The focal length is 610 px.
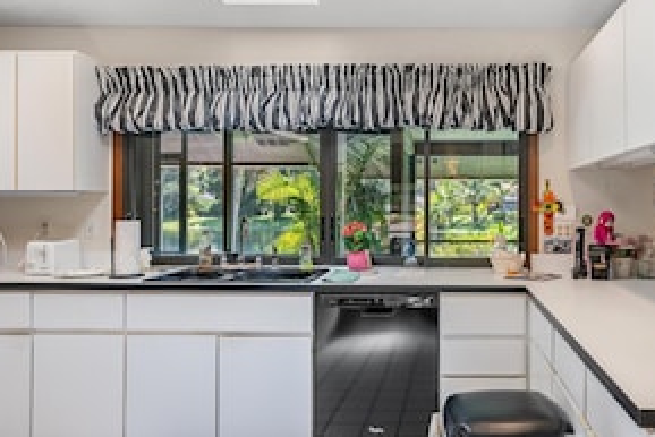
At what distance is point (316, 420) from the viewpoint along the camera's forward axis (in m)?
3.04

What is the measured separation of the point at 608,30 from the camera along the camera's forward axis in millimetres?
2383

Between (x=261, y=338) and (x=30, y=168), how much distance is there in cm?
161

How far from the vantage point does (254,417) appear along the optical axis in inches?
121

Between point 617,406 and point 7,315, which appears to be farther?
point 7,315

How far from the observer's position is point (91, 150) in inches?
147

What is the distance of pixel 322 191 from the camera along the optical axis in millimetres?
3664

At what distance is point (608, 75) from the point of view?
2.38 metres

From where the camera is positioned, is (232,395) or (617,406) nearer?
(617,406)

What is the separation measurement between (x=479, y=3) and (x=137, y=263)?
7.83ft

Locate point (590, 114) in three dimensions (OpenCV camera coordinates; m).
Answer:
(1.27, -0.50, 2.72)

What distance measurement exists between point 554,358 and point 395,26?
2143mm

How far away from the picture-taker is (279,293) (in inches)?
121

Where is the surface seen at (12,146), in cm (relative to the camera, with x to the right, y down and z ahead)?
(-163, -40, 359)

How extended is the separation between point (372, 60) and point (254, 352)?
1749 millimetres

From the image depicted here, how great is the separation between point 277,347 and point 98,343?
88 cm

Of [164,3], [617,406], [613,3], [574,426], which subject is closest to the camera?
[617,406]

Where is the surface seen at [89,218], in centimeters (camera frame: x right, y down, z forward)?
(-135, -1, 389)

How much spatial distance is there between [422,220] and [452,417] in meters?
1.84

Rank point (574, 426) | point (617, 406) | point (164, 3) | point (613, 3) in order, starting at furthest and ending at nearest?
point (164, 3)
point (613, 3)
point (574, 426)
point (617, 406)

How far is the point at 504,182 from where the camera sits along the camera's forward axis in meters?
3.47

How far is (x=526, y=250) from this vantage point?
3429 mm

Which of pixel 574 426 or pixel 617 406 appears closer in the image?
pixel 617 406
